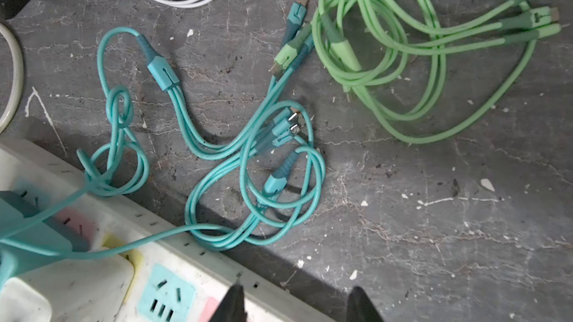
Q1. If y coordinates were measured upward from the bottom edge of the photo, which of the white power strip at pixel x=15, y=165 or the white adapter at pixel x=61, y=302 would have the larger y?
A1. The white power strip.

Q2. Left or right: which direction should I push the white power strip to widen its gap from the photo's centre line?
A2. Left.

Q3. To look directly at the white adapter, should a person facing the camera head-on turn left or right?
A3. Right.

